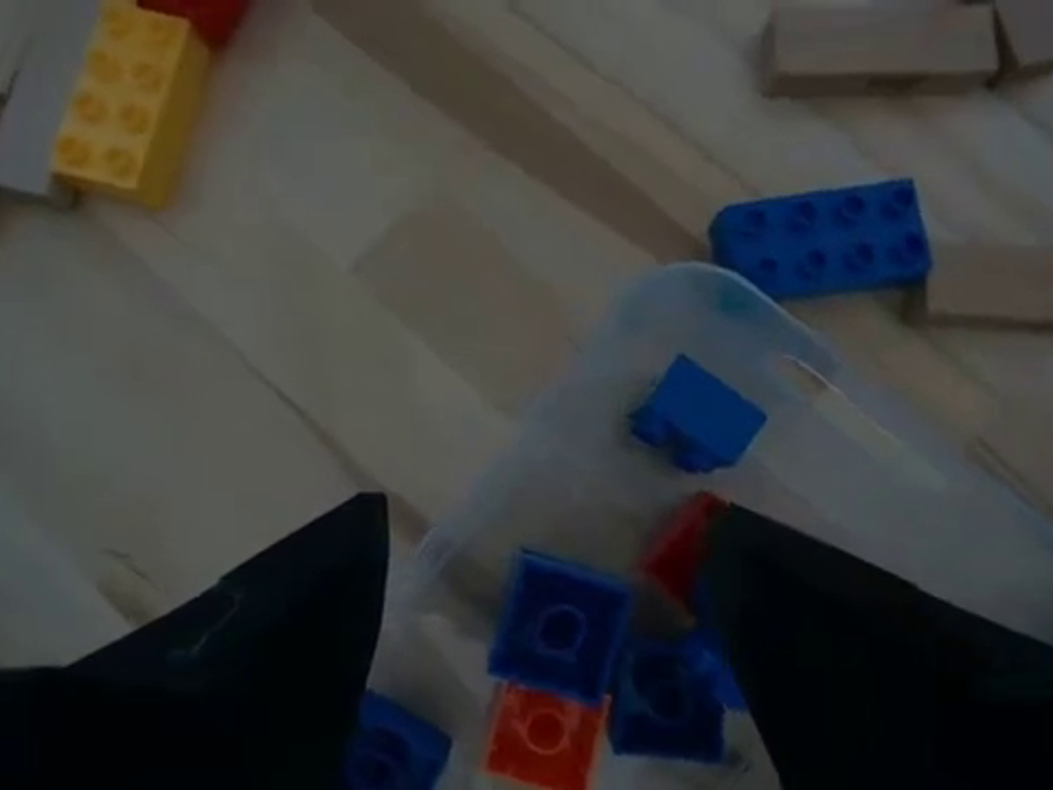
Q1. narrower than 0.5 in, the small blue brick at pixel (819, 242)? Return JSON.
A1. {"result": false}

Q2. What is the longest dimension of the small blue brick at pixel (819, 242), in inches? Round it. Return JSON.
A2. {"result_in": 3}

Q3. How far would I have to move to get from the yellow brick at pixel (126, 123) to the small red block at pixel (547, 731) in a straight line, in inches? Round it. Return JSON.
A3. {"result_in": 9}

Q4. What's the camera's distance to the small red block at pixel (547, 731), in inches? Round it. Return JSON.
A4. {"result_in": 8}

